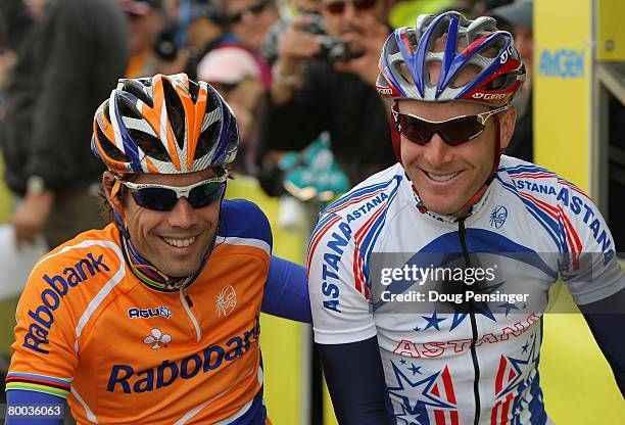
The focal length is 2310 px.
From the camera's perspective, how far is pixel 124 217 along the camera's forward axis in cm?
720

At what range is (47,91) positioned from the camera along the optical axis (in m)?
14.6

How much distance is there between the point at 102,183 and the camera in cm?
747

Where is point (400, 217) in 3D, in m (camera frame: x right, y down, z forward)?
(0.27, 0.01, 7.09)

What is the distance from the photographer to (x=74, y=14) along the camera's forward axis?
47.5 ft

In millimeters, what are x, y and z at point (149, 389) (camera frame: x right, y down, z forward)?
(-507, 551, 7184)

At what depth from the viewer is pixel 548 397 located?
8.59 meters

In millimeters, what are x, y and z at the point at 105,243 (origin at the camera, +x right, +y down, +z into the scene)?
(-655, 99, 7305)

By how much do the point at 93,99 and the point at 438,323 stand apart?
8052 mm

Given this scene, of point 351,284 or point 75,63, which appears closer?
point 351,284

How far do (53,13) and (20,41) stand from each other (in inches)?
50.1

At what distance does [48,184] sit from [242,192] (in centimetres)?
121

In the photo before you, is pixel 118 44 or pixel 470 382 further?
pixel 118 44

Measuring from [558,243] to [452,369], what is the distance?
496mm

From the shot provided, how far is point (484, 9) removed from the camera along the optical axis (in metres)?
13.3

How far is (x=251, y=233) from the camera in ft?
25.6

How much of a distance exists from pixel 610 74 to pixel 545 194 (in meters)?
3.18

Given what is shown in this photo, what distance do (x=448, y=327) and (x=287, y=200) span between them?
6.09 m

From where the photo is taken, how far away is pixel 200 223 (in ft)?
23.0

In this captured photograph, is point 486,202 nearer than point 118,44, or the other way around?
point 486,202

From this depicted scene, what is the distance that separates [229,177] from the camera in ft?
25.1
